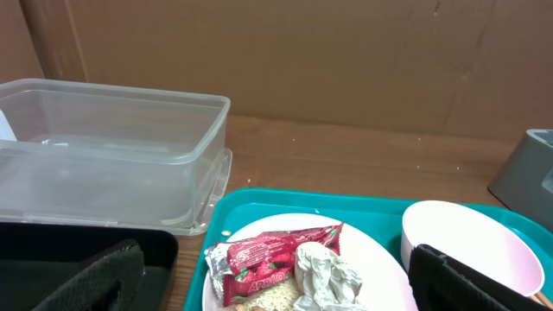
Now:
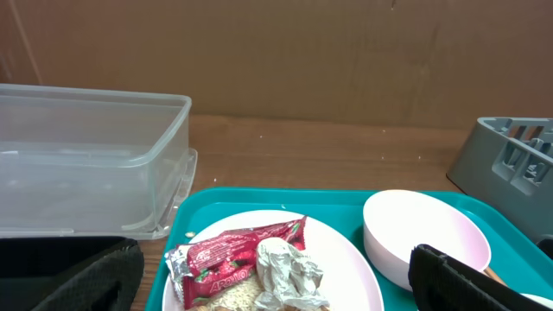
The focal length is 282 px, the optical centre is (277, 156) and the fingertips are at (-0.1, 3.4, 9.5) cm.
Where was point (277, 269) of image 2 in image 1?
[318, 274]
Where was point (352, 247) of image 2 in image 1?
[389, 256]
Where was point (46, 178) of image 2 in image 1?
[96, 170]
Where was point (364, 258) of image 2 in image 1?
[401, 268]
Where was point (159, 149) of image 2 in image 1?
[202, 148]
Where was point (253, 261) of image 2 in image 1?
[291, 264]
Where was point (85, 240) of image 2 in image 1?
[124, 232]
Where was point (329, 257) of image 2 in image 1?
[368, 265]
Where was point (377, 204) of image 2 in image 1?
[416, 214]
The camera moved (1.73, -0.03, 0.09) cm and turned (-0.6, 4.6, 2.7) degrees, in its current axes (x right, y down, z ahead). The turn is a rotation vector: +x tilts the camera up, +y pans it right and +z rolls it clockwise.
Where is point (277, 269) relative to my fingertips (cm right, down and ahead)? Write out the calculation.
Match in image 1: (318, 274)
Lens distortion: small
Without the rotation = (318, 274) rotated by (0.6, -4.6, -2.7) degrees = (300, 268)
Disparity in x = 300 - 277 = 23 px
Pixels from centre = 300 - 277 = 23 px
Depth = (focal length * move right - pixels from centre * move ahead) / disparity = (282 * 1.73 - 23 * 0.09) / 23 = (487.86 - 2.07) / 23 = 485.79 / 23 = 21.1 cm
Right of the camera = (x - centre x) * depth / focal length = (277 - 277) * 21.1 / 282 = 0.0 cm
Down from the camera = (y - centre y) * depth / focal length = (269 - 156) * 21.1 / 282 = 8.5 cm
Offset = (right, down, depth) - fingertips = (0.0, 8.5, 21.1) - (-0.1, 3.4, 9.5) = (0.1, 5.1, 11.6) cm
Between the fingers? no
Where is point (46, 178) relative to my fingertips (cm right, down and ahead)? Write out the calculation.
Match in image 1: (96, 170)
Lens distortion: small, but the parallax is too slight for a reliable depth
Depth by eye ≈ 25.4 cm
Right of the camera ≈ -21.1 cm
Down from the camera ≈ 2.0 cm
Offset = (right, down, depth) - fingertips = (-21.1, 2.0, 25.4) - (-0.1, 3.4, 9.5) = (-21.0, -1.4, 15.9) cm
Between the fingers? no
